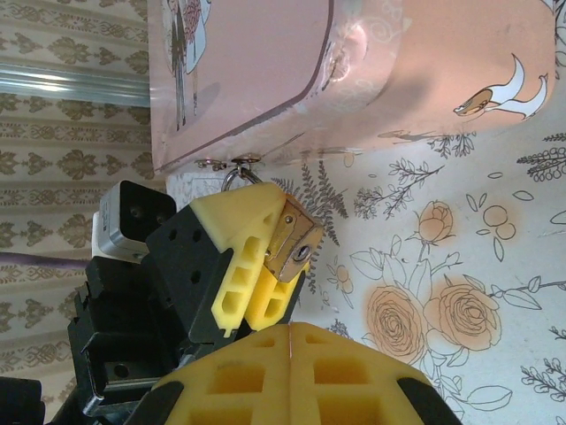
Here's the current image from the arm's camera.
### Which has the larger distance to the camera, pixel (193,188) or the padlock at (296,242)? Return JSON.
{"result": "pixel (193,188)"}

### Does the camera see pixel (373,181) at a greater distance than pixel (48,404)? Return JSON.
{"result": false}

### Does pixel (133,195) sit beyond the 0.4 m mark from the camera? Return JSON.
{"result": false}

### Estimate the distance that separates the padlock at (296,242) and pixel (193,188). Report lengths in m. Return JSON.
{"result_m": 0.382}

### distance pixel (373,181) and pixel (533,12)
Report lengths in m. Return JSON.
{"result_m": 0.095}

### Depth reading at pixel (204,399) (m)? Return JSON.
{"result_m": 0.059}

